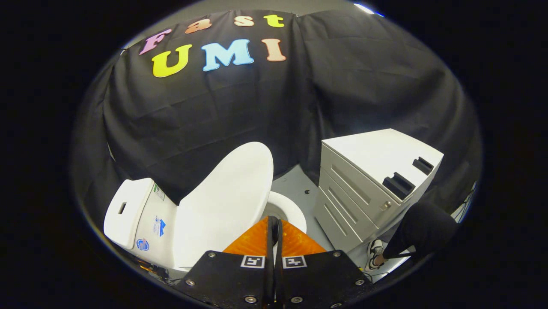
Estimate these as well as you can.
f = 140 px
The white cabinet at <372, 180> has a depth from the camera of 27 centimeters.
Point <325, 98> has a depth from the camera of 92 centimeters.
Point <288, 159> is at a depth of 133 centimeters.
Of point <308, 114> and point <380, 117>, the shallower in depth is point <380, 117>.
